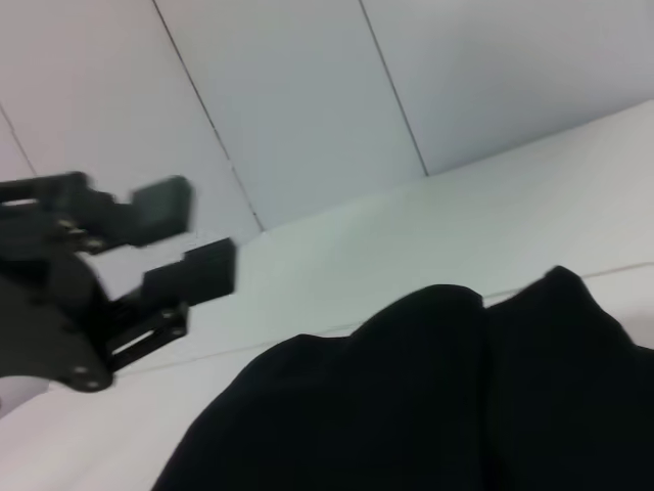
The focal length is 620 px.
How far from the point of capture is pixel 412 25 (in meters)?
0.99

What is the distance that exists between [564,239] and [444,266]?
12.2 cm

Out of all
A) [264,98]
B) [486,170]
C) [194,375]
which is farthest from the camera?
[264,98]

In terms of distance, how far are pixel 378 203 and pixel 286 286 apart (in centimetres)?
35.4

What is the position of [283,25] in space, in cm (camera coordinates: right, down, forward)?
(-8.7, -38.7, 108.8)

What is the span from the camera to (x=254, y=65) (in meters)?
1.16

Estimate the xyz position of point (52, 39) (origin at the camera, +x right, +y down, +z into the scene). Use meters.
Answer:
(-0.460, -0.340, 1.024)

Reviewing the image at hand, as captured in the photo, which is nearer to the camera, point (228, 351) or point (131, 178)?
point (228, 351)

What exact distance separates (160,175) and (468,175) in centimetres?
55.9

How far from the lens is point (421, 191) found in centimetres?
103.7

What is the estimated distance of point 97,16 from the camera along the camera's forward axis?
3.602 ft

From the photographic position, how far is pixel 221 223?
49.03 inches

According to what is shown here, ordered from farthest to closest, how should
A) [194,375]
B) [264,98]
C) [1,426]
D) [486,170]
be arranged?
[264,98]
[486,170]
[1,426]
[194,375]

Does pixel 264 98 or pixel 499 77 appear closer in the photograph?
pixel 499 77

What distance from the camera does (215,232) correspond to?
4.033 feet

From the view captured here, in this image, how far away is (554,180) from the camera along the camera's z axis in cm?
73.9

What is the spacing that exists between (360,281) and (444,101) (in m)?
0.45

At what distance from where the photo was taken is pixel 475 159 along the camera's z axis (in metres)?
1.05

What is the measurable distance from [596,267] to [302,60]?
769 millimetres

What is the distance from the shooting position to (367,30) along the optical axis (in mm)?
1026

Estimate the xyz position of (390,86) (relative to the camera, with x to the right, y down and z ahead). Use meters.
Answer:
(0.098, -0.273, 1.055)

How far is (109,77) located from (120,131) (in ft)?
0.32
